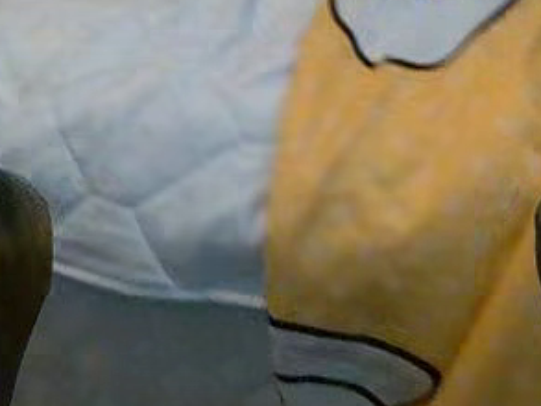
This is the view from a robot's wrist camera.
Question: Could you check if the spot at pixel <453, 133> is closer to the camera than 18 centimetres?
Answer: nope

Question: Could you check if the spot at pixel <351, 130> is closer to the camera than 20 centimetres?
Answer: nope

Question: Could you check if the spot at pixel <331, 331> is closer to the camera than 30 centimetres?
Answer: nope

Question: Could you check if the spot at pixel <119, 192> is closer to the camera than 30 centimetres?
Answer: nope

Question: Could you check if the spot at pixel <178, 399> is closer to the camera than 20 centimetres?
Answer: nope

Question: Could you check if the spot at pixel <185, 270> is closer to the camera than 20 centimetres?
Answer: nope

